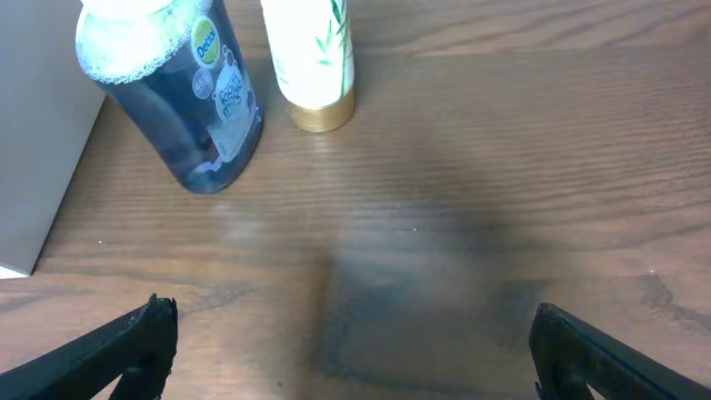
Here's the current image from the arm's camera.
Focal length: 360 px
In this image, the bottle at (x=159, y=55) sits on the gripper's left.
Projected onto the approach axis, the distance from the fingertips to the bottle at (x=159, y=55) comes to 9.0 cm.
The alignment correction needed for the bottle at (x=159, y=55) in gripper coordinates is 8.2 cm left and 6.4 cm up.
